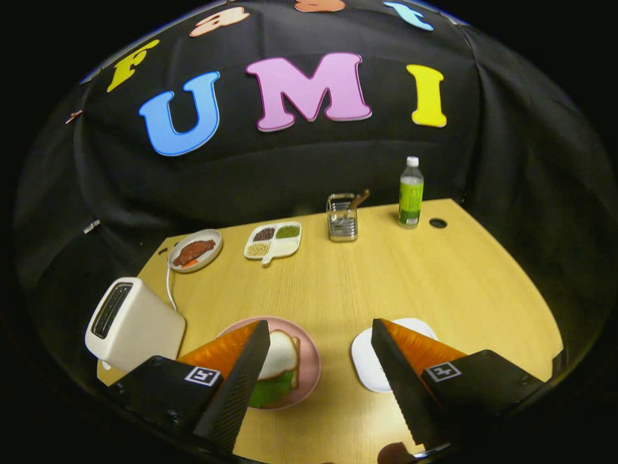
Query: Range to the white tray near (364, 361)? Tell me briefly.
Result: Roughly 246 mm from the viewpoint.
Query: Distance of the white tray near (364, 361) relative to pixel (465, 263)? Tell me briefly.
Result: roughly 334 mm
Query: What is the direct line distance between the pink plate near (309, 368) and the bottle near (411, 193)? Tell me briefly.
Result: Estimated: 477 mm.
